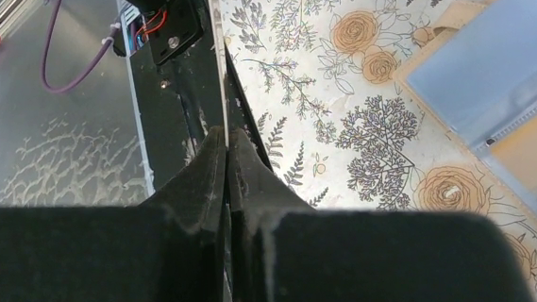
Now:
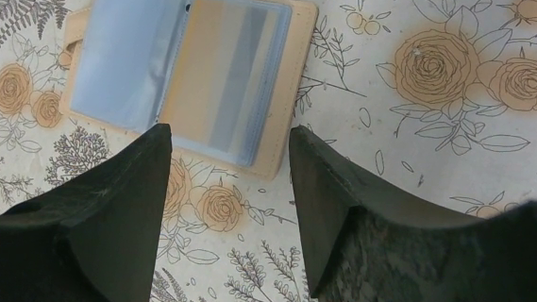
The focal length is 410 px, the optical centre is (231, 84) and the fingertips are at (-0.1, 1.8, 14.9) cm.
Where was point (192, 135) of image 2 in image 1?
[524, 179]
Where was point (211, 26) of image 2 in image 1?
out of view
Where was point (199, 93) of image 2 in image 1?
out of view
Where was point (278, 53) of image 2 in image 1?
out of view
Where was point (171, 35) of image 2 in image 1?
out of view
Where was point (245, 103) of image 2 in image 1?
out of view
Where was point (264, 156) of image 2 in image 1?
out of view
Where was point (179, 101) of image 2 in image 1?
[529, 141]
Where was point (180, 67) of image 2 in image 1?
out of view
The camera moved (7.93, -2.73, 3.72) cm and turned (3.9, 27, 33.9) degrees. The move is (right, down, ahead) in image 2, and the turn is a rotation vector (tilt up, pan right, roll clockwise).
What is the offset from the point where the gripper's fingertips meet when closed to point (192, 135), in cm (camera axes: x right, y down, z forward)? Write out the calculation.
In image 1: (524, 179)
Lens distortion: small
Without the rotation = (524, 179) rotated by (-3.9, -27, -33.9) degrees = (311, 89)
Shift in x = 311 - 192 = 119 px
Pixels from centre = 311 - 231 = 80 px
Depth = (focal length * move right - pixels from centre * move ahead) / shift = (410 * 7.93 - 80 * 3.72) / 119 = (3251.3 - 297.6) / 119 = 2953.7 / 119 = 24.8 cm
Right of the camera = (x - centre x) * depth / focal length = (192 - 231) * 24.8 / 410 = -2.4 cm
Down from the camera = (y - centre y) * depth / focal length = (135 - 84) * 24.8 / 410 = 3.1 cm
From the fingertips = (right, down, depth) - fingertips = (-2.4, 3.1, 24.8) - (-0.1, 1.8, 14.9) = (-2.3, 1.3, 9.9) cm
Between the fingers? no
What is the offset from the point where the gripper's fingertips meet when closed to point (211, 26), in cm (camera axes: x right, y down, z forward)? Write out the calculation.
In image 1: out of view, so can't triangulate
Depth by eye: about 24.4 cm
Right of the camera = (x - centre x) * depth / focal length = (211 - 231) * 24.4 / 410 = -1.2 cm
Down from the camera = (y - centre y) * depth / focal length = (26 - 84) * 24.4 / 410 = -3.5 cm
From the fingertips = (right, down, depth) - fingertips = (-1.2, -3.5, 24.4) - (-0.1, 1.8, 14.9) = (-1.1, -5.3, 9.5) cm
Between the fingers? no
